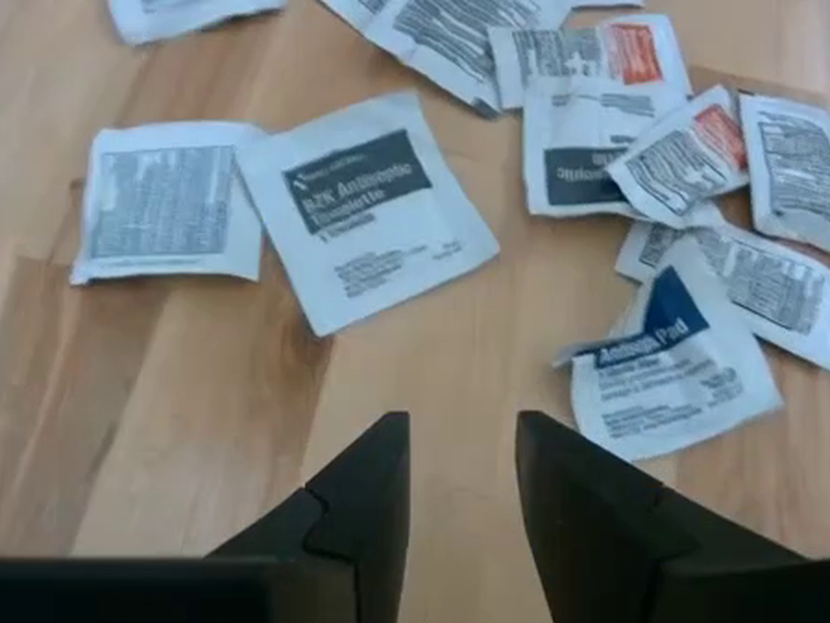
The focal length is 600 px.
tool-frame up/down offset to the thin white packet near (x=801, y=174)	Up by 4.1 cm.
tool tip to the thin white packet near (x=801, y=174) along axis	8.2 cm.
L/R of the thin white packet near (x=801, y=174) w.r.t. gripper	Right.
